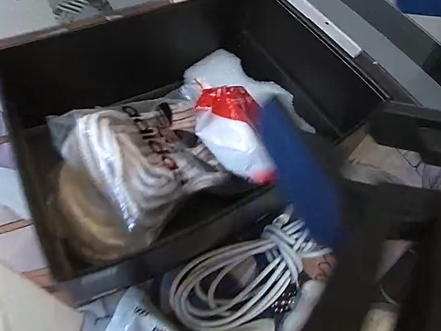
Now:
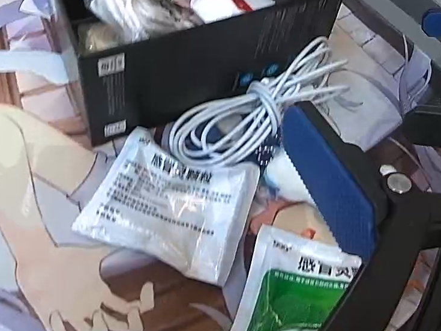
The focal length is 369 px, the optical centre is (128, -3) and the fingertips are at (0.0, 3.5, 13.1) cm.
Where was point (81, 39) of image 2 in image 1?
[51, 197]
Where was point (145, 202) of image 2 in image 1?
out of view
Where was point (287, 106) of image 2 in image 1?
[309, 260]
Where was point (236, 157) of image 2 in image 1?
[249, 315]
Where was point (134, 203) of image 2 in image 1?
out of view
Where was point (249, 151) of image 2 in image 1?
[265, 307]
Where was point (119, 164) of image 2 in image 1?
out of view
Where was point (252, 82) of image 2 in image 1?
[268, 223]
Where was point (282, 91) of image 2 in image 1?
[306, 246]
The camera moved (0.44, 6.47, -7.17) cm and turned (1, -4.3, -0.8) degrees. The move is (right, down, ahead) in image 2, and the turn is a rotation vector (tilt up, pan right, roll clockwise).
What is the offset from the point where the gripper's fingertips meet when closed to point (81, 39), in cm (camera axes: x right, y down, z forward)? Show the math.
Same point in image 1: (51, 197)
Lens distortion: too large to triangulate
Depth by eye ≈ 21.8 cm
Right of the camera = (x − centre x) × depth / focal length = (81 − 128) × 21.8 / 369 = -2.8 cm
Down from the camera = (y − centre y) × depth / focal length = (39 − (-3)) × 21.8 / 369 = 2.5 cm
From the fingertips = (right, down, depth) − fingertips = (-2.8, 2.5, 21.8) − (0.0, 3.5, 13.1) = (-2.8, -1.0, 8.7) cm
Would closing now pinch that exact spot? no
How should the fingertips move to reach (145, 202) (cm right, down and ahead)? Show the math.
Same point in image 1: out of view, so can't triangulate
Depth by eye ≈ 16.7 cm
Right of the camera ≈ 0.9 cm
Down from the camera ≈ 10.4 cm
From the fingertips = (right, down, depth) − fingertips = (0.9, 10.4, 16.7) − (0.0, 3.5, 13.1) = (0.9, 6.9, 3.6) cm
Would closing now pinch that exact spot? no
